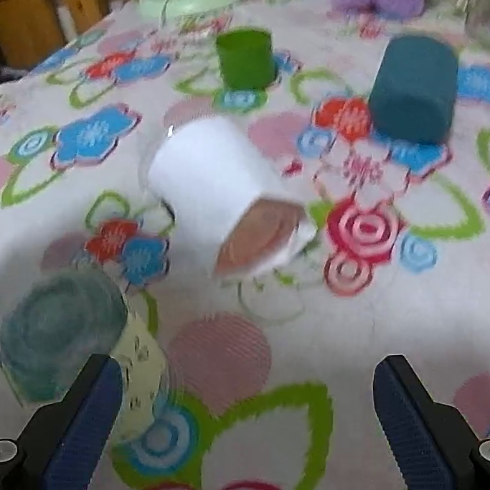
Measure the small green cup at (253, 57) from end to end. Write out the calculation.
Physical span: about 4.8 cm
Opposite edges: (219, 63), (273, 55)
Span in pixels = sqrt((273 - 219)^2 + (63 - 55)^2) = 55 px
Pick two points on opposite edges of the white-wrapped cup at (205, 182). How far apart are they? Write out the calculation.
Physical span: about 9.8 cm
Opposite edges: (168, 136), (273, 268)
Span in pixels = sqrt((273 - 168)^2 + (268 - 136)^2) = 169 px
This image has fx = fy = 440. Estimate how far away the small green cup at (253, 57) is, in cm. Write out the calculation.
Distance = focal length * physical span / span in pixels = 440 * 4.8 / 55 = 38.4 cm
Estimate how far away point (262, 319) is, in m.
0.239
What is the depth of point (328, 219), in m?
0.278
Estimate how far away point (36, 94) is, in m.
0.461
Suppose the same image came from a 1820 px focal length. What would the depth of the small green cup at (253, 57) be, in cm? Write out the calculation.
Distance = focal length * physical span / span in pixels = 1820 * 4.8 / 55 = 158.8 cm
